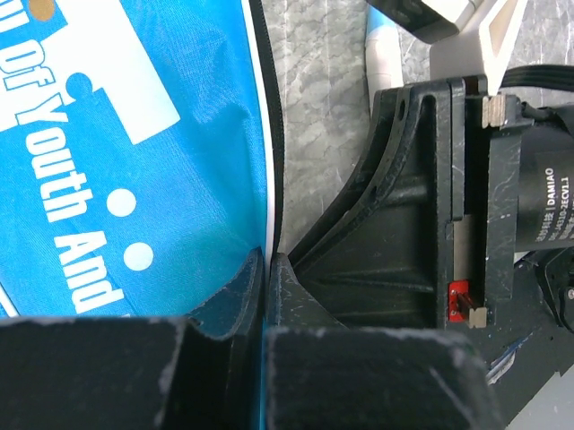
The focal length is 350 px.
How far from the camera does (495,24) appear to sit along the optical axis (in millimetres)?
122

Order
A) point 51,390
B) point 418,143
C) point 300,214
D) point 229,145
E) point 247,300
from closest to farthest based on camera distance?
point 51,390 → point 247,300 → point 418,143 → point 229,145 → point 300,214

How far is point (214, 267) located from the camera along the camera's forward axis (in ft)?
0.504

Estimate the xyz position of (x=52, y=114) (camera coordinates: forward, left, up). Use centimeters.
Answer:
(16.1, 10.8, 4.8)

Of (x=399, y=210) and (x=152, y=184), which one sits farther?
(x=152, y=184)

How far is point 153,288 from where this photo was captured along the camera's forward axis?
0.524 ft

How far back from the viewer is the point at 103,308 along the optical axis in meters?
0.160

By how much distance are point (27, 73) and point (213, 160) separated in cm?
9.8

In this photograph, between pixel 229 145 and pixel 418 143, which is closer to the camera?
pixel 418 143

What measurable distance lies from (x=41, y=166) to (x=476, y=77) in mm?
184

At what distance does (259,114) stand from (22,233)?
0.392 ft

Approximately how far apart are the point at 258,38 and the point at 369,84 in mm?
145

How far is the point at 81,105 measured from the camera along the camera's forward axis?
6.40 inches

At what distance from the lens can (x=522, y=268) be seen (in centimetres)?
33.5

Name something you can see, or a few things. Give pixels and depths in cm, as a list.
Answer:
- teal bag (134, 161): 16.4 cm

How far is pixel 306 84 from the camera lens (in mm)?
251

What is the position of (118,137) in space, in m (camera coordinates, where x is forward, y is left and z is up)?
(0.164, 0.078, 0.037)

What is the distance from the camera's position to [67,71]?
162mm
